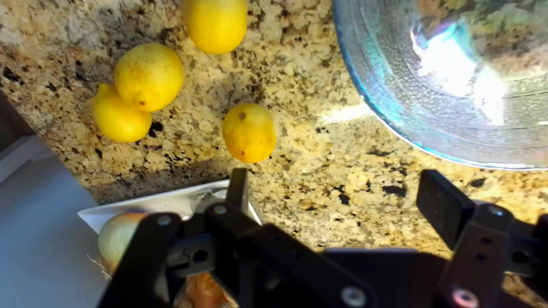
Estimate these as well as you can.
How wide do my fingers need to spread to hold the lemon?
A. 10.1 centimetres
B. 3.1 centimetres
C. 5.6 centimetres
C
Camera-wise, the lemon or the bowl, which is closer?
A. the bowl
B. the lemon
A
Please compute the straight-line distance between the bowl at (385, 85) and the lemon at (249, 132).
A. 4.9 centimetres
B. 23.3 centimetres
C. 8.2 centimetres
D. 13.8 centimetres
D
